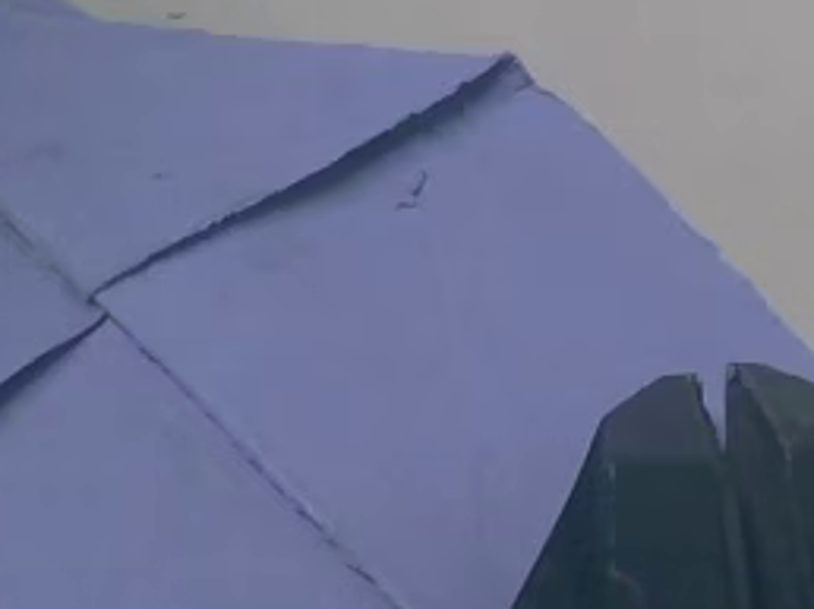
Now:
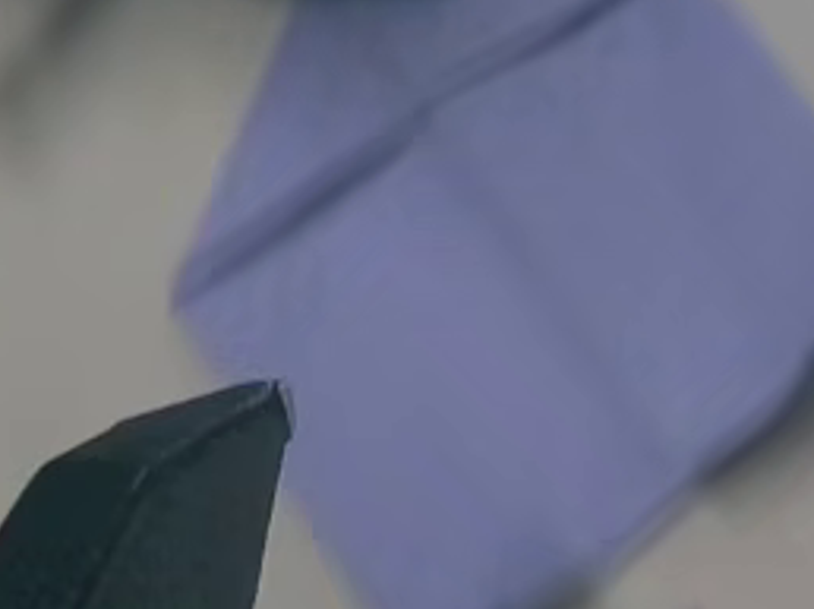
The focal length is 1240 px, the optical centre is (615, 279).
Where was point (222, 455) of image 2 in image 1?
on the gripper
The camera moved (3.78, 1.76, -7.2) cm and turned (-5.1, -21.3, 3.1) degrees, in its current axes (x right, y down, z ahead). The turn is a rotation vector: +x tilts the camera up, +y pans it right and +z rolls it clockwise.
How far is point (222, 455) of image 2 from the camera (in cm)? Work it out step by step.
Same point in image 1: it moves with the camera, so can't triangulate
Depth ≈ 8.7 cm
